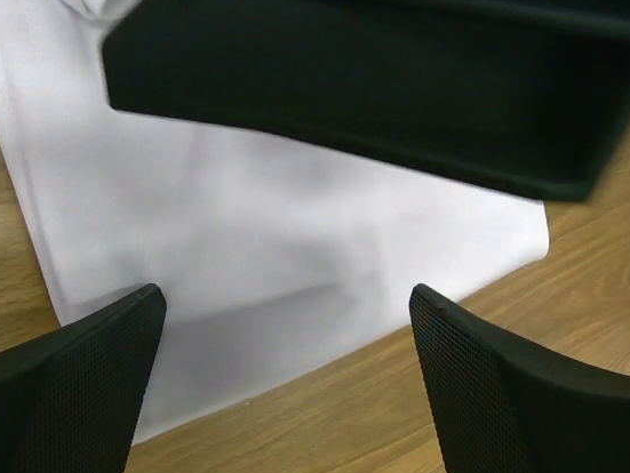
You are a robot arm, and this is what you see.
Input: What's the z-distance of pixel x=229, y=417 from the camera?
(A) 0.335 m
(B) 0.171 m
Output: (B)
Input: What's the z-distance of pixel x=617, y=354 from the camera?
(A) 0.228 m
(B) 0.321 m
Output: (B)
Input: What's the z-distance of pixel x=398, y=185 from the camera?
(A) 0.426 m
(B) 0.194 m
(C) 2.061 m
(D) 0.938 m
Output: (B)
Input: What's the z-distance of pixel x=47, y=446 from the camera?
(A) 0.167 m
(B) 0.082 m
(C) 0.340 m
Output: (B)
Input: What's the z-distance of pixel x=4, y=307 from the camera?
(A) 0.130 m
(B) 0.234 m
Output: (A)
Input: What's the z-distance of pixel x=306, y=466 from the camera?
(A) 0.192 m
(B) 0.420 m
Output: (A)
